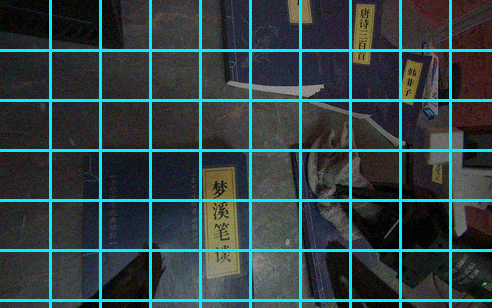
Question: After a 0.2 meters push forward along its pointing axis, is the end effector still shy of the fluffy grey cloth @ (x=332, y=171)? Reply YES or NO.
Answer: NO

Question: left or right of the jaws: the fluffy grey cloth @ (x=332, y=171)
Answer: Right

